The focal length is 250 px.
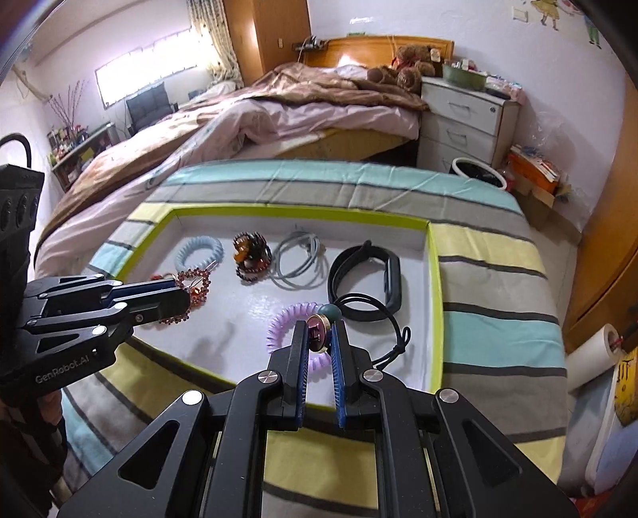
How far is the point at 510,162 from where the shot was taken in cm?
81.9

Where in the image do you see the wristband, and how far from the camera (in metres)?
(365,274), 0.196 metres

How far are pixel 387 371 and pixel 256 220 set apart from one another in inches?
7.00

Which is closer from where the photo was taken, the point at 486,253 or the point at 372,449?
the point at 372,449

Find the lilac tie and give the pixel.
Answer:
(285, 323)

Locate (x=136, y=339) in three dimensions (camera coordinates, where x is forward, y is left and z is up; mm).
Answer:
(170, 163, -65)

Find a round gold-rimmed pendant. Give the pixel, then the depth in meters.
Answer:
[319, 332], 0.121 meters

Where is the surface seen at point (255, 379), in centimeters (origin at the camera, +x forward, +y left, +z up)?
(7.6, 2.1, -3.8)

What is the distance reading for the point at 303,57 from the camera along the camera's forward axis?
1.623 meters

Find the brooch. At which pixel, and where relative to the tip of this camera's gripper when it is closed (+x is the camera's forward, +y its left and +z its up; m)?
(195, 288), offset (0.064, 0.105, 0.018)

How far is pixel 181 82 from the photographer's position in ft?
5.838

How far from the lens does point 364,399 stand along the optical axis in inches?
2.79

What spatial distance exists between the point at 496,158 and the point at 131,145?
1.970 m

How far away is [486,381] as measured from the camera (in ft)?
0.410

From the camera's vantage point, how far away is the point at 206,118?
98.1 centimetres

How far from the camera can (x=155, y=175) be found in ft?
1.687

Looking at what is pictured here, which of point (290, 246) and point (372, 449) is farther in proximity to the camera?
point (290, 246)

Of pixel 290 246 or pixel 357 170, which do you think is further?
pixel 357 170

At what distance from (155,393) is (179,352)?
0.042m

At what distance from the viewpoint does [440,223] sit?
0.753ft

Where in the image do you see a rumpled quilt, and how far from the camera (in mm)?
[278,111], 718 mm

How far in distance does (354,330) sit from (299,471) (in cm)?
10.3
